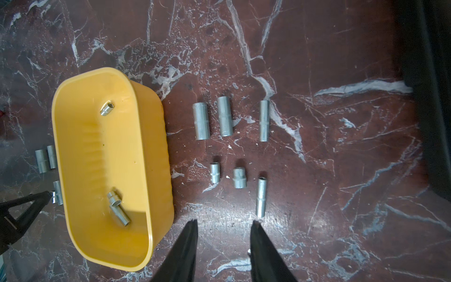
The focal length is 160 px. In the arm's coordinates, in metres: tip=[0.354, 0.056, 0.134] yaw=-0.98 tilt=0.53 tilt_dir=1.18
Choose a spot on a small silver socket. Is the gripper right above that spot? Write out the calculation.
Small silver socket: pixel (240, 179)
Going straight down, the gripper lands at: (251, 176)
Error right in the image ≈ -0.011 m
Error up in the image ≈ -0.001 m
Image right, in the arm's axes = (cos(yaw), sin(yaw)) = (cos(-0.98), sin(-0.98)) = (0.557, -0.830)
Image up, in the arm's axes = (-sin(yaw), cos(yaw)) = (0.830, 0.557)
Move = error right × image right + error up × image up = -0.011 × (0.557, -0.830) + (-0.001) × (0.830, 0.557) = (-0.007, 0.009) m
Target = tip + move = (0.354, 0.056) + (-0.007, 0.009) = (0.347, 0.065) m
Distance to move = √((-0.007)² + 0.009²) = 0.011 m
Lined up (within 0.02 m)? 0.011 < 0.02, so yes
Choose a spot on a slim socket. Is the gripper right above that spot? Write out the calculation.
Slim socket: pixel (199, 107)
Going straight down, the gripper lands at: (251, 176)
Error right in the image ≈ -0.066 m
Error up in the image ≈ 0.086 m
Image right, in the arm's axes = (cos(yaw), sin(yaw)) = (cos(-0.98), sin(-0.98)) = (0.557, -0.830)
Image up, in the arm's axes = (-sin(yaw), cos(yaw)) = (0.830, 0.557)
Move = error right × image right + error up × image up = -0.066 × (0.557, -0.830) + 0.086 × (0.830, 0.557) = (0.035, 0.103) m
Target = tip + move = (0.354, 0.056) + (0.035, 0.103) = (0.389, 0.159) m
Distance to move = √(0.035² + 0.103²) = 0.109 m
Lined up (within 0.02 m)? 0.109 ≥ 0.02, so no
